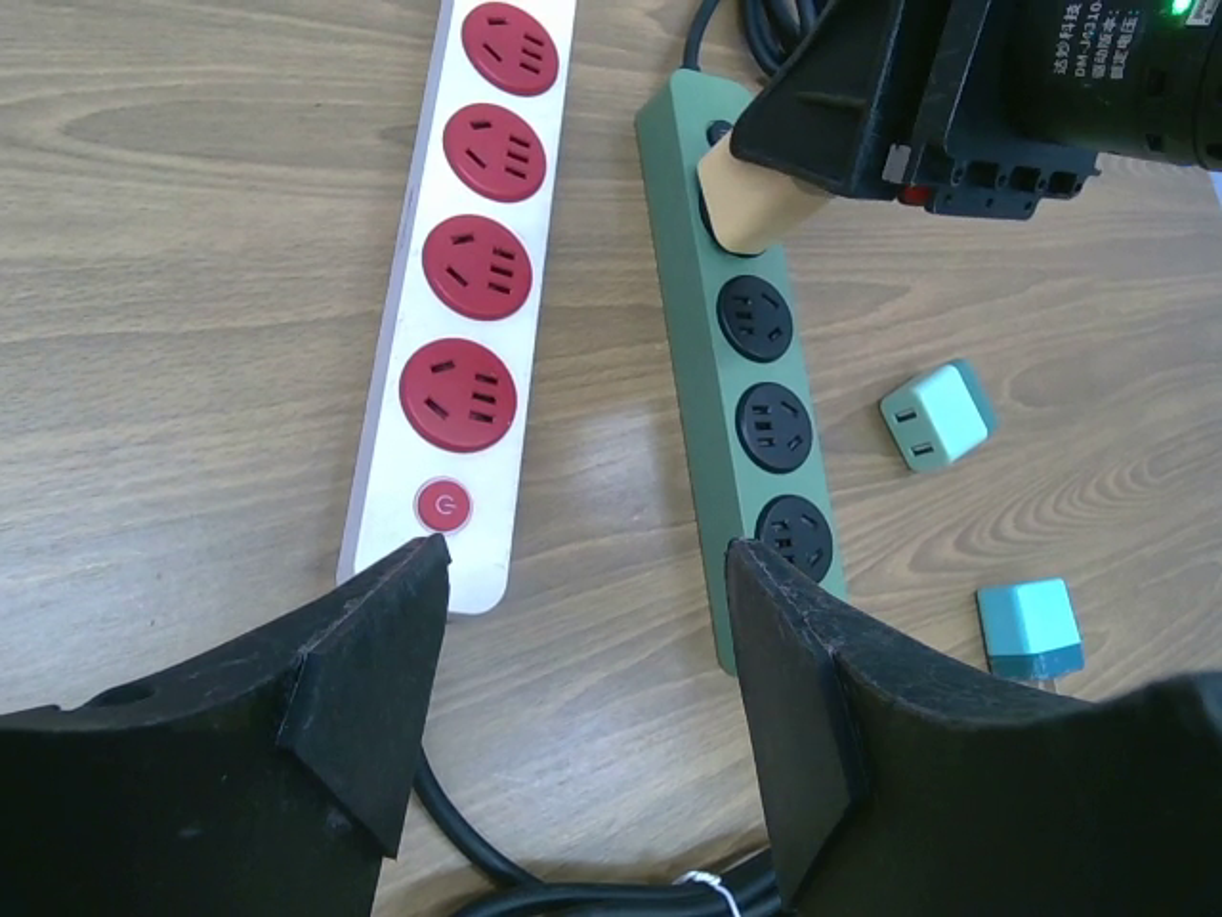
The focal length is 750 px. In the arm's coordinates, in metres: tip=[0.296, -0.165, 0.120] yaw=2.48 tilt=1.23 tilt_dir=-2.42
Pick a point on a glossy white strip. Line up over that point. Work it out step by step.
Glossy white strip: pixel (476, 268)
Going straight down, the gripper lands at: (468, 597)
Error right in the picture ≈ -0.004 m
Error up in the picture ≈ 0.105 m
Picture right, in the arm's axes = (cos(yaw), sin(yaw)) = (cos(2.48), sin(2.48)) = (-0.789, 0.614)
Picture up, in the arm's axes = (-sin(yaw), cos(yaw)) = (-0.614, -0.789)
Move = error right · picture right + error up · picture up = -0.004 · (-0.789, 0.614) + 0.105 · (-0.614, -0.789) = (-0.061, -0.085) m
Target = tip + move = (0.296, -0.165) + (-0.061, -0.085) = (0.235, -0.250) m
Length of the move = √((-0.061)² + (-0.085)²) = 0.105 m
Lined up to begin with (within 0.02 m)? 0.105 ≥ 0.02, so no
